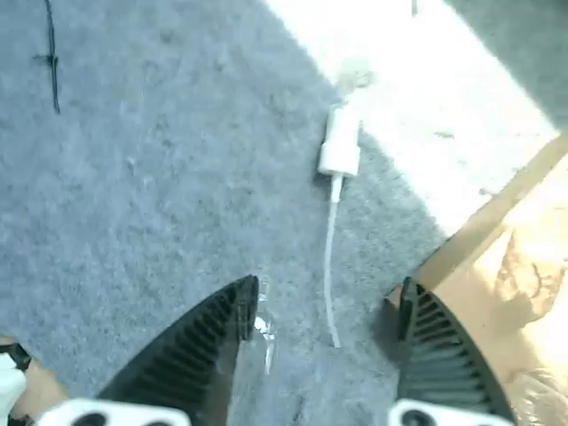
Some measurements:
Q1. What's the range from the camera to the carpet at [133, 194]? I need it in centimetres. A rough figure will do. Reply in plain English.
A1. Measured from the camera, the carpet at [133, 194] is 24 centimetres away.

Q2. Depth reading at the cardboard box at [488, 216]? I need it in centimetres. A rough figure will do. Reply in plain English.
A2. The range from the camera to the cardboard box at [488, 216] is 23 centimetres.

Q3. Taking depth into account, what's the distance between the carpet at [133, 194] and the tube at [327, 249]? I need it in centimetres. A rough figure will do. Reply in plain English.
A3. In the real scene, the carpet at [133, 194] and the tube at [327, 249] are separated by 12 centimetres, point to point.

Q4. So how far away from us is pixel [313, 76] in this picture? I need it in centimetres. A rough figure will do. Reply in plain English.
A4. Looking through the camera, pixel [313, 76] is about 24 centimetres away.

Q5. the depth at pixel [144, 317]? I need it in centimetres. A rough figure will do. Reply in plain English.
A5. Seen from the camera, pixel [144, 317] lies at a depth of 24 centimetres.

